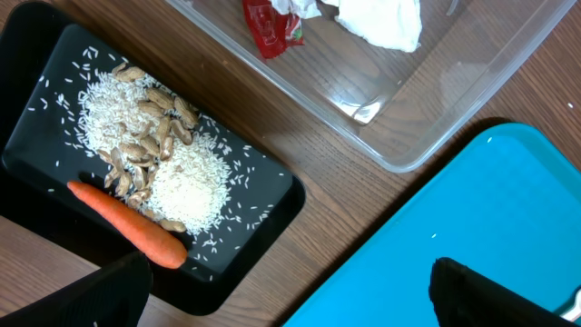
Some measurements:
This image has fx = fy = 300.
The longest visible dimension of the carrot is 5.3 inches.
The real-world distance between the white napkin seen at x=384, y=21 and the carrot seen at x=154, y=241 is approximately 11.7 inches.
Of the carrot and the red wrapper seen at x=275, y=27, the more remote from the camera is the carrot.
